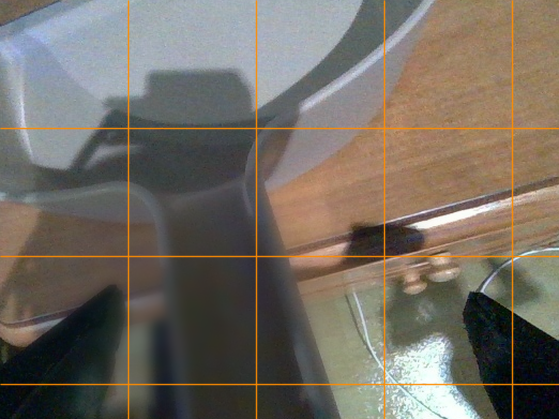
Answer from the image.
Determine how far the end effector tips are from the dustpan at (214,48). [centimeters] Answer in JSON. {"value_cm": 14.7}
